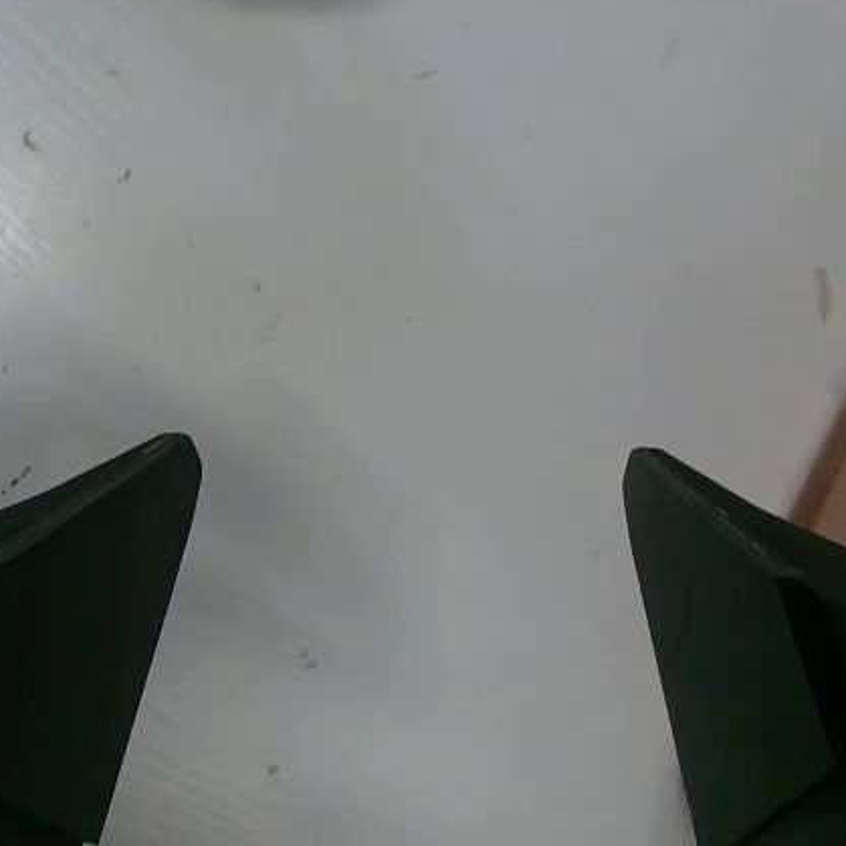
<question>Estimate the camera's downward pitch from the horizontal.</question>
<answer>56 deg</answer>
